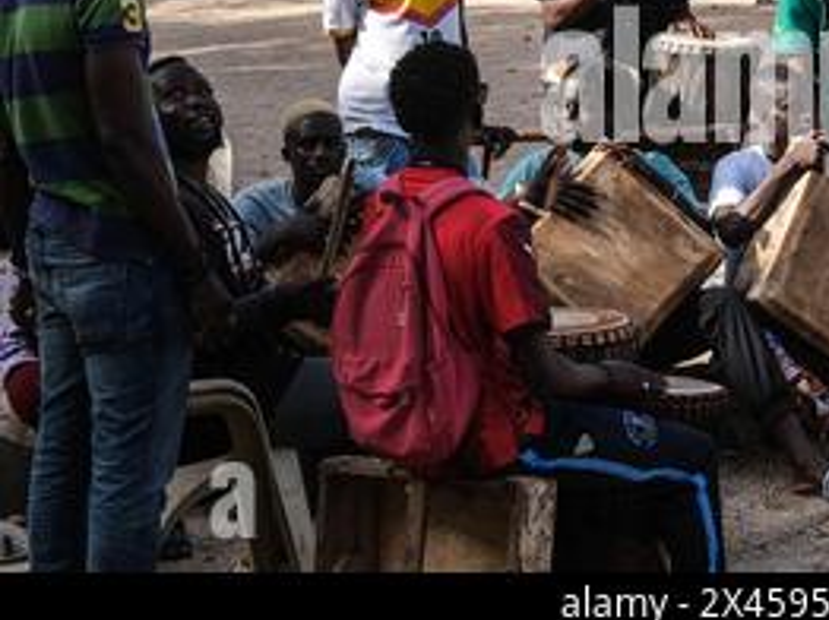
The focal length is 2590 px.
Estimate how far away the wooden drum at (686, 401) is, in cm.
579.7
